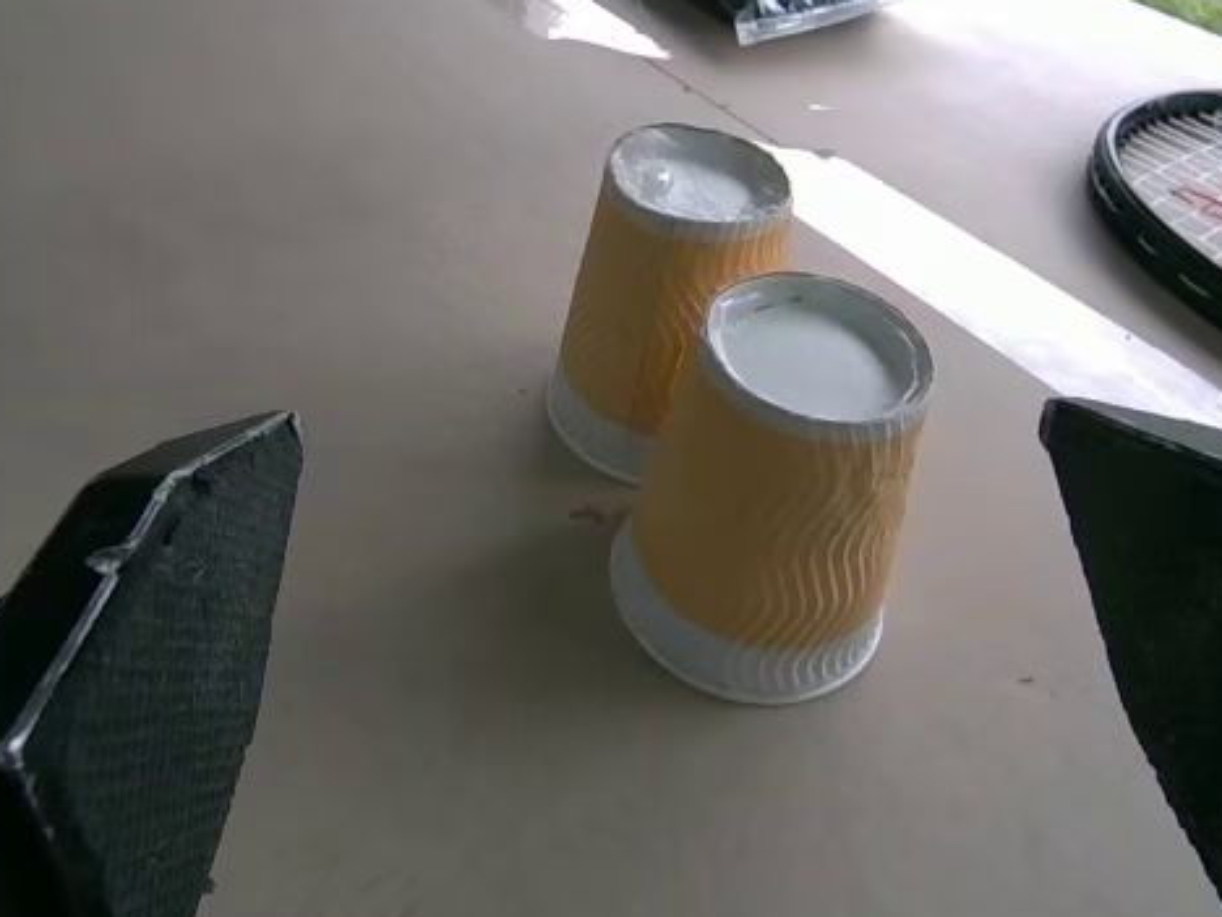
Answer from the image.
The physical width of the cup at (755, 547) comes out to 6cm.
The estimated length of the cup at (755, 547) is 10cm.
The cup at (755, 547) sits 22cm from the camera.
